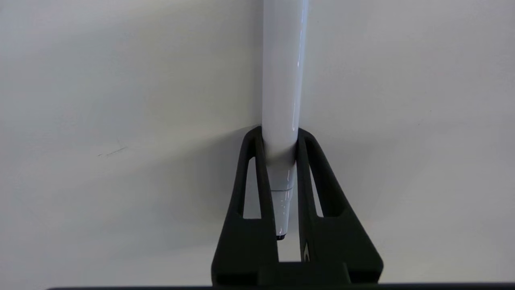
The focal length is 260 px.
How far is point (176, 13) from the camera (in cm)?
10.4
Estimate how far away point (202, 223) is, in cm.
15.5
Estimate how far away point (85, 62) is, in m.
0.112
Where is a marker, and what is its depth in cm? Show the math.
Location: (285, 13)
Edges: (261, 119), (298, 119)
Size in pixels = 298 - 261 = 37 px
Physical size ≈ 1.5 cm
Distance from the camera = focal length * physical size / size in pixels = 260 * 1.5 / 37 = 10.5 cm
